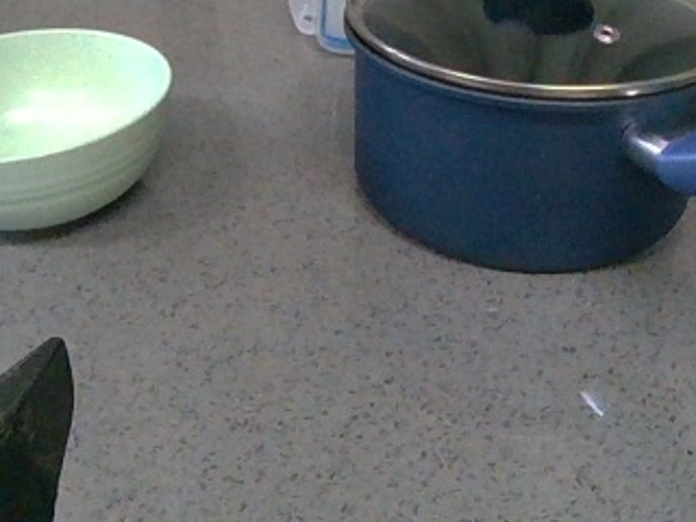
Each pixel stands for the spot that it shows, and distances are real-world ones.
Operator: distance point (625, 407) and point (542, 473)
Robot: approx. 4.4 centimeters
Operator: Give me the depth of point (155, 492).
Robot: approx. 27.9 centimeters
Operator: What distance separates point (133, 494) from the camera?
Robot: approx. 27.8 centimeters
Operator: From point (155, 492), how far is point (429, 438)?
Robot: approx. 9.0 centimeters
